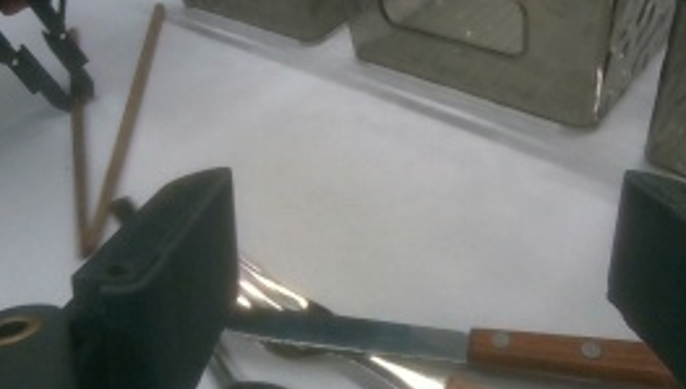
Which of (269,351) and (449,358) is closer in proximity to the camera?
(449,358)

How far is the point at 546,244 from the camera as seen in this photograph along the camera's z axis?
0.713 feet

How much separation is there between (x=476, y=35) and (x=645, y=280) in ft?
0.670

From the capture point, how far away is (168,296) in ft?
0.235

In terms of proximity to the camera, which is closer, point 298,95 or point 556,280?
point 556,280

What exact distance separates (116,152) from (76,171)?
22 mm

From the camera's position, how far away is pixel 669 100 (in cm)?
20.7

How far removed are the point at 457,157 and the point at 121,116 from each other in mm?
203

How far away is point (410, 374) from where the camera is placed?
0.185 metres

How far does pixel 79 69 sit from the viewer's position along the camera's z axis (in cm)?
35.3

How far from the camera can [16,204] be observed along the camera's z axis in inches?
11.67

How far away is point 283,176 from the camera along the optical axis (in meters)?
0.275

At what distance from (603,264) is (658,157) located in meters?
0.056

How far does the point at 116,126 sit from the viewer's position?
1.093 feet

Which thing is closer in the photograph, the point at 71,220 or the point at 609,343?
the point at 609,343

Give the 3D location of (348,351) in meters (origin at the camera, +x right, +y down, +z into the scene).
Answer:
(0.002, 0.051, 0.189)

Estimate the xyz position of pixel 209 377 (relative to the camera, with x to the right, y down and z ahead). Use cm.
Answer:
(-4.6, 6.4, 20.4)

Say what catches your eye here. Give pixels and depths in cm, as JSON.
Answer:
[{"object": "knife", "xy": [447, 345], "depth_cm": 18.4}]
